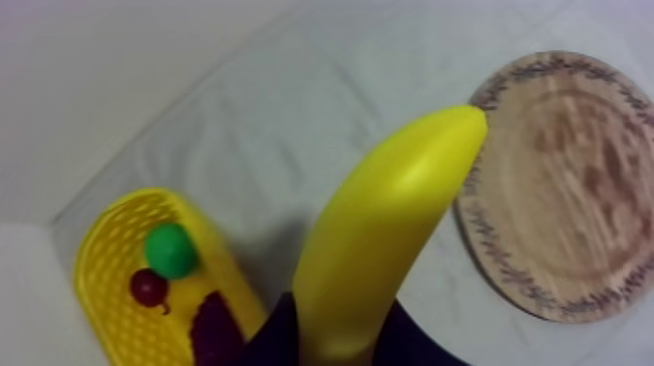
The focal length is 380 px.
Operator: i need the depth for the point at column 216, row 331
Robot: ~37.2 cm
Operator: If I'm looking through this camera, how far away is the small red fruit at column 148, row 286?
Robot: ~40.5 cm
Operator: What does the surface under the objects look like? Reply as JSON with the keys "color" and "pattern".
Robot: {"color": "pale grey-white", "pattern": "marble-like streaks"}
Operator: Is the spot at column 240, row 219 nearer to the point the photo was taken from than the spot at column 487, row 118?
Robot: no
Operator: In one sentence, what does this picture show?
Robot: A gripper holds a yellow banana above a pale surface, between a yellow basket of colorful fruit-like items and a round plate with a decorated rim.
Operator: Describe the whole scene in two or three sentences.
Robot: A yellow banana, likely a toy, is held up close to the camera between dark gripper fingers. To the left is a yellow basket holding a green round item, a small dark red one and a dark purple one. On the right, a round wooden-looking plate with a patterned rim lies on a pale, marble-like surface.
